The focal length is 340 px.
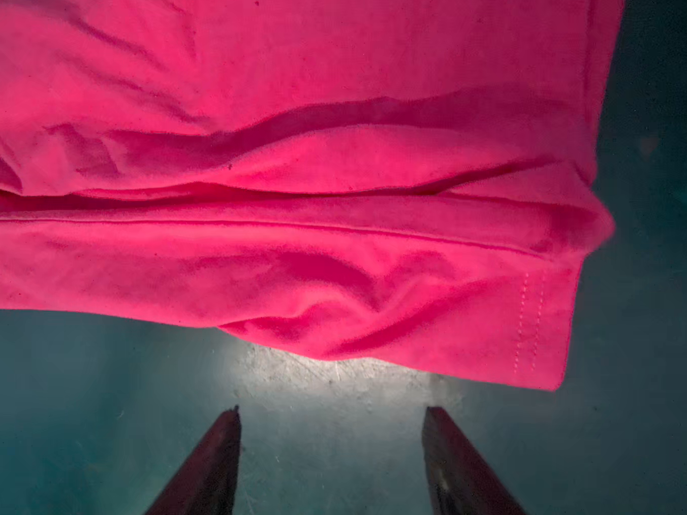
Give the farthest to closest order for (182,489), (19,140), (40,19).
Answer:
(19,140)
(40,19)
(182,489)

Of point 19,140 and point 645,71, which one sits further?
point 19,140

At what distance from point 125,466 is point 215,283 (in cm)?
20.3

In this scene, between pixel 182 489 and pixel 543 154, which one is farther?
pixel 543 154

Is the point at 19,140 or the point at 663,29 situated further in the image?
the point at 19,140

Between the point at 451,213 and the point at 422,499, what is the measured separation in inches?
6.67

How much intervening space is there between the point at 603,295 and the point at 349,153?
0.417 feet

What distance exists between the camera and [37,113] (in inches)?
7.34

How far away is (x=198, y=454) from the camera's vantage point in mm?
76

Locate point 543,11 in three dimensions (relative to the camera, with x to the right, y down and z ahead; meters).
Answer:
(0.075, -0.086, 0.129)

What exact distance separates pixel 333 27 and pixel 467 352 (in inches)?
5.93

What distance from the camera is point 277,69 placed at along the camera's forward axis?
155mm

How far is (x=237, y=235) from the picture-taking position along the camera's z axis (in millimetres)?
172

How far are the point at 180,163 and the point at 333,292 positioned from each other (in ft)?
0.331

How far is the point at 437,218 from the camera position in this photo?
0.465 ft

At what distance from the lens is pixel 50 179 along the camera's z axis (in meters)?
0.190

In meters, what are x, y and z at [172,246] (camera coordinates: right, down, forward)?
(-0.098, -0.006, 0.189)

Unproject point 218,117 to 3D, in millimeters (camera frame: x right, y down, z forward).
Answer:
(-64, -67, 168)

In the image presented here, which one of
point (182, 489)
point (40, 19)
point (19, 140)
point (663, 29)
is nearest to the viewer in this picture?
point (182, 489)

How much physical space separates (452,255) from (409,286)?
0.072ft

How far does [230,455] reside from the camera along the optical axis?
0.295 ft

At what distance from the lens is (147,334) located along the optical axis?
0.226 m

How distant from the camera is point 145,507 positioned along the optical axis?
0.925 ft
